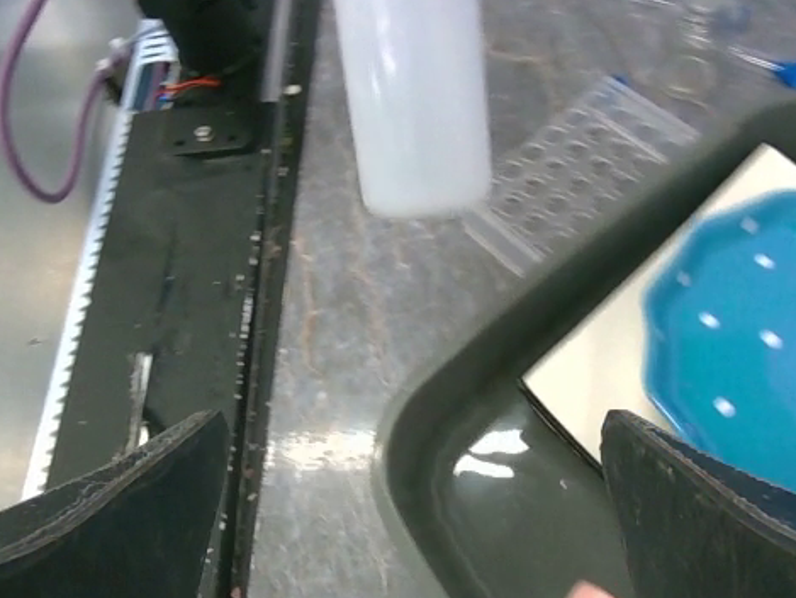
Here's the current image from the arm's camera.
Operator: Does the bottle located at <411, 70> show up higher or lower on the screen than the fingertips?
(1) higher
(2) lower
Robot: 1
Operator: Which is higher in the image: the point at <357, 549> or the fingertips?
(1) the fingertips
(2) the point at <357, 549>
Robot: 1
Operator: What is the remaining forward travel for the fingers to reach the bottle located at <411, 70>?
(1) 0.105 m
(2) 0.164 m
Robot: 2
